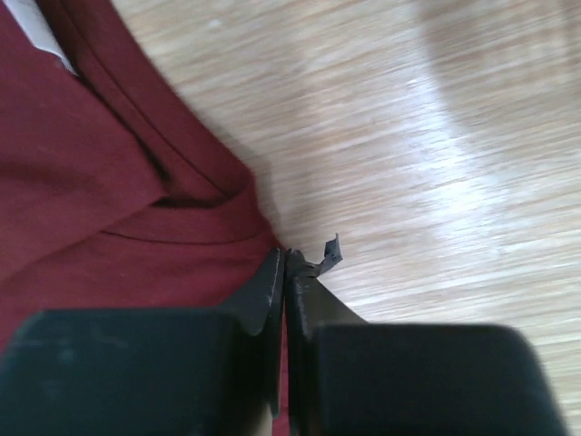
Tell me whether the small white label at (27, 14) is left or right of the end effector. Should be left.
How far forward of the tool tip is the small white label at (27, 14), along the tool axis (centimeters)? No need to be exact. 4 centimeters in the pointing direction.
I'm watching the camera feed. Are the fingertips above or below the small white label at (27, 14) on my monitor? In the photo, the fingertips are below the small white label at (27, 14).
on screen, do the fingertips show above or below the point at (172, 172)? In the photo, the fingertips are below the point at (172, 172).
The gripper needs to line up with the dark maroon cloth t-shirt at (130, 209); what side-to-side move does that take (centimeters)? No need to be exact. Estimate: 6 centimeters to the left.
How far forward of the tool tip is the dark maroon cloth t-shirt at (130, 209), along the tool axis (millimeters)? Estimated 13 millimeters.
